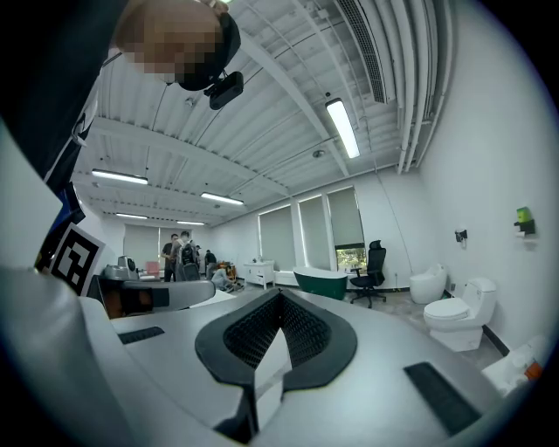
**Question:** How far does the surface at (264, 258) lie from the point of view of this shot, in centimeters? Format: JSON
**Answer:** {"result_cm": 447.8}

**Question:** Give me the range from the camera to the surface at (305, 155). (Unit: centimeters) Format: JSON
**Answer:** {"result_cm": 232.2}

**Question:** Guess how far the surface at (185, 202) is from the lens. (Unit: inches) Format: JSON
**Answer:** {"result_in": 148.7}

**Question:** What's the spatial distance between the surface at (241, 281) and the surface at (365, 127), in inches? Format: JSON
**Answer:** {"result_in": 216.9}

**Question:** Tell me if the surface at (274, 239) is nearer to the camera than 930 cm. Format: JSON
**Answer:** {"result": true}

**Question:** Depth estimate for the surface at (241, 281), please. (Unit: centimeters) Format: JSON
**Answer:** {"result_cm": 462.2}

